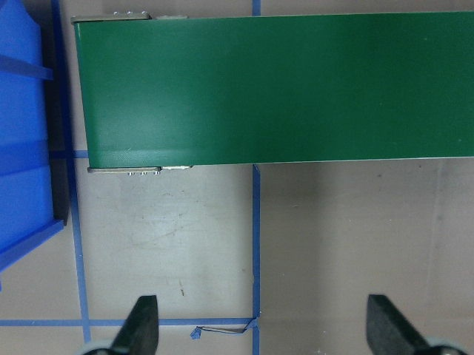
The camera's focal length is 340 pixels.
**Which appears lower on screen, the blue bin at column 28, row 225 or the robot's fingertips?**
In the photo, the robot's fingertips appear lower than the blue bin at column 28, row 225.

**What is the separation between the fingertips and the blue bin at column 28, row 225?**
The gap is 34.3 centimetres.

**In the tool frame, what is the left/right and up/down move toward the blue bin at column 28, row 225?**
It's 25.5 centimetres to the left and 2.2 centimetres down.

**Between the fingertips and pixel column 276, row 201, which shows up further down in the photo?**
In the photo, the fingertips appear further down.

